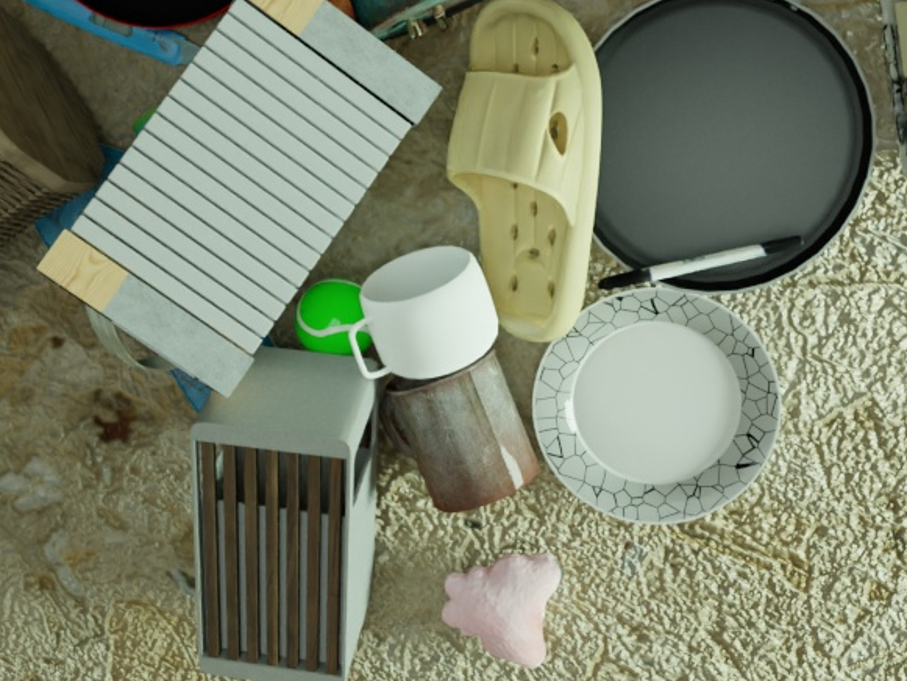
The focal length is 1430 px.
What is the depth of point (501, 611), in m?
1.122
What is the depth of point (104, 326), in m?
1.098
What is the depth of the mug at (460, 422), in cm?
111.0
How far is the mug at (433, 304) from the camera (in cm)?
106.5
